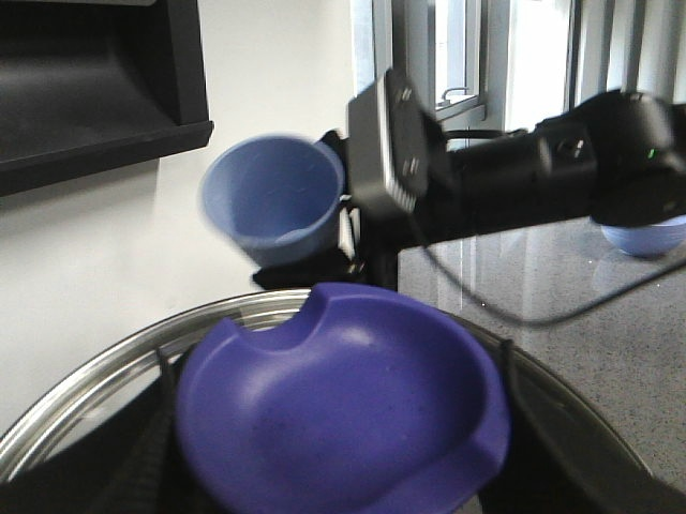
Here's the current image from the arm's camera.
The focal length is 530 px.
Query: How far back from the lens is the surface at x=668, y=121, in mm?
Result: Around 278 millimetres.
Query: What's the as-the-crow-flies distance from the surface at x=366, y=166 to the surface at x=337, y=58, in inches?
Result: Around 22.5 inches.
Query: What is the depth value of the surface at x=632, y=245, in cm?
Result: Around 92.1 centimetres.
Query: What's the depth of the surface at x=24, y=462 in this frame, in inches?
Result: Around 5.9 inches.
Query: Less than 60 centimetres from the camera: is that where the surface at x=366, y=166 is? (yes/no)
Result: Yes.
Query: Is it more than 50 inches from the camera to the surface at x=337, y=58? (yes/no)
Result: No.
